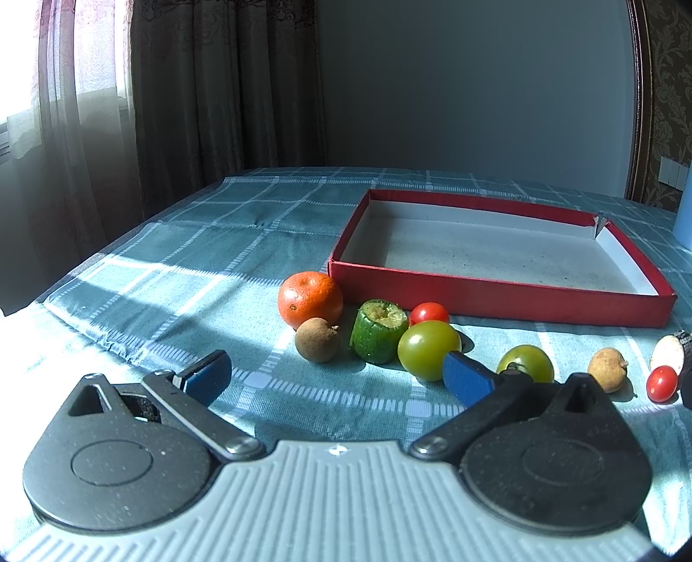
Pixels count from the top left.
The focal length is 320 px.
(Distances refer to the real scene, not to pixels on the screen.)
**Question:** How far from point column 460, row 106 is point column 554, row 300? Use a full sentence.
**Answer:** Point column 554, row 300 and point column 460, row 106 are 108.4 cm apart.

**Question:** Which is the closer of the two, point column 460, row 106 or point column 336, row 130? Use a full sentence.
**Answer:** Checking point column 460, row 106 against point column 336, row 130, the one with less depth is point column 460, row 106.

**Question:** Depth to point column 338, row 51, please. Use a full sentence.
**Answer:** The photo places point column 338, row 51 at a depth of 110.3 cm.

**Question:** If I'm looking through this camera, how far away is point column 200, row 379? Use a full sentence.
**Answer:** Point column 200, row 379 lies at roughly 10.4 cm from the camera.

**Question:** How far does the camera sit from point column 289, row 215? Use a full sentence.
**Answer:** The z-distance from the camera to point column 289, row 215 is 40.7 cm.

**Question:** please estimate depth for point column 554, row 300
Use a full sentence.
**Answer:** The camera is separated from point column 554, row 300 by 19.4 cm.

